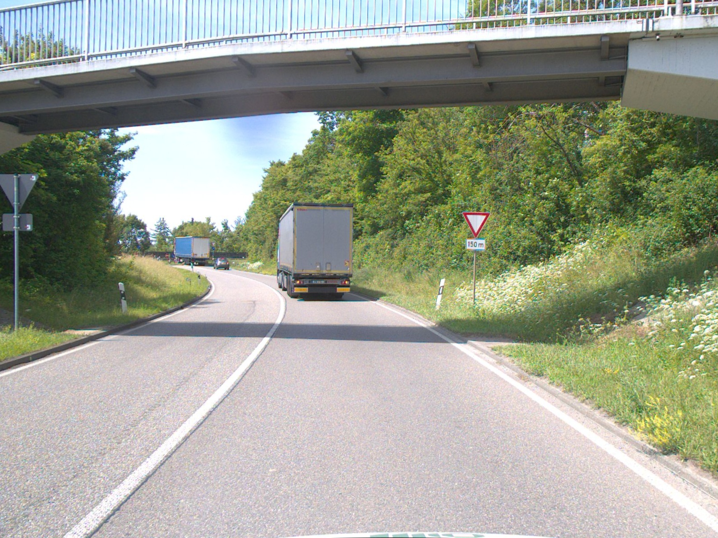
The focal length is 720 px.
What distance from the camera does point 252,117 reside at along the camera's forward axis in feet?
55.5

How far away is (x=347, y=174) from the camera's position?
214 ft

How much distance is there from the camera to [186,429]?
687 centimetres

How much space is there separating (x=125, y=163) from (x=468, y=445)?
88.3 feet

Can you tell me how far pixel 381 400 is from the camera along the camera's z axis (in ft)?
27.3

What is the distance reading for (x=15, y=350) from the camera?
39.9 ft

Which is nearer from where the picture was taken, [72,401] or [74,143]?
[72,401]

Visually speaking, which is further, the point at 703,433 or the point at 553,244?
the point at 553,244

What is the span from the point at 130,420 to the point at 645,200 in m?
16.5

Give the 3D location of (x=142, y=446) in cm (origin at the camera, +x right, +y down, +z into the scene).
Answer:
(-184, 144, 625)

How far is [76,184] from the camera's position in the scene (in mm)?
24351

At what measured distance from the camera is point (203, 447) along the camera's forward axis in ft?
20.5

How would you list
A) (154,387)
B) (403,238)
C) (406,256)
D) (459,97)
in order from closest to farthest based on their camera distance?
1. (154,387)
2. (459,97)
3. (406,256)
4. (403,238)

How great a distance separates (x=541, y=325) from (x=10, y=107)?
1249 cm

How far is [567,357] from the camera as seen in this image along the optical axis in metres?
10.4

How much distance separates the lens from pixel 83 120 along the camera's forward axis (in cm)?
1802

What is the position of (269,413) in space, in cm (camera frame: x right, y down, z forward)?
(-94, 146, 772)

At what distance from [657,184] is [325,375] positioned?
12.7 m

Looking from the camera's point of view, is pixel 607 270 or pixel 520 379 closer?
pixel 520 379

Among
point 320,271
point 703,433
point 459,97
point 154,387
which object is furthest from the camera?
point 320,271

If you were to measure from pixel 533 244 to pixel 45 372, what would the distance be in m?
16.7

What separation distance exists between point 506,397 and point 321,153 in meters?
68.9

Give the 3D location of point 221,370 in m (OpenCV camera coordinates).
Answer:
(-2.02, 1.43, 10.80)
